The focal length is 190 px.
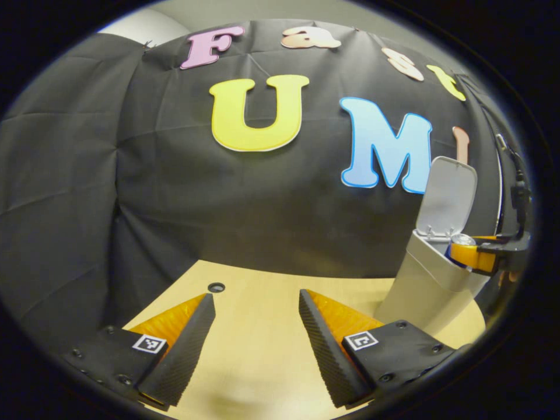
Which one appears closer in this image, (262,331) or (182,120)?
(262,331)

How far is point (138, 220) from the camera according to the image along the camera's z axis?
63.7 cm

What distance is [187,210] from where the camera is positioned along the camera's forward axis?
602 mm

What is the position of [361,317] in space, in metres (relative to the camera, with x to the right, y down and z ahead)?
(0.055, 0.076, 0.093)

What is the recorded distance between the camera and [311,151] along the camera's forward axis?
0.52 m

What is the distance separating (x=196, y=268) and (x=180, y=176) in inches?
15.30

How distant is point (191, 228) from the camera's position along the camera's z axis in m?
0.62

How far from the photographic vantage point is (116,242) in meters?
0.61

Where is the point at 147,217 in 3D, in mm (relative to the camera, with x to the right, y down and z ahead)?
(-543, 31, 628)

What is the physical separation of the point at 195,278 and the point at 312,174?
0.54 m

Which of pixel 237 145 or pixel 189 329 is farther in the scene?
pixel 237 145

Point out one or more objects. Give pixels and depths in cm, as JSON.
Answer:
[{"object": "bare wooden counter", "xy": [259, 356], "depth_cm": 28.8}]

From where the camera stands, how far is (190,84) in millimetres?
496

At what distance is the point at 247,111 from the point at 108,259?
2.960 feet

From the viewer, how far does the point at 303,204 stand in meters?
0.56

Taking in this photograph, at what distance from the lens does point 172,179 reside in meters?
0.58

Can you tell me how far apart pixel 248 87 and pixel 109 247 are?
93.3cm

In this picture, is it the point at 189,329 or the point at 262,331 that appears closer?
the point at 189,329
